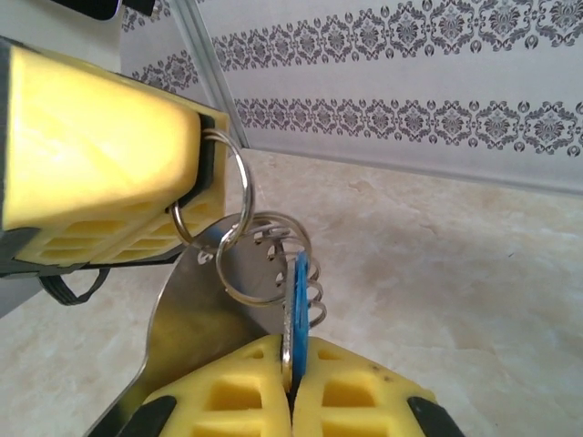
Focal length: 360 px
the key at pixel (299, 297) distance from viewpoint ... 8.2 cm
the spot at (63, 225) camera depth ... 6.8 cm
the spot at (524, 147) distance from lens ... 47.9 cm
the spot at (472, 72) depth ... 46.7 cm
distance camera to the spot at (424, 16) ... 46.6 cm
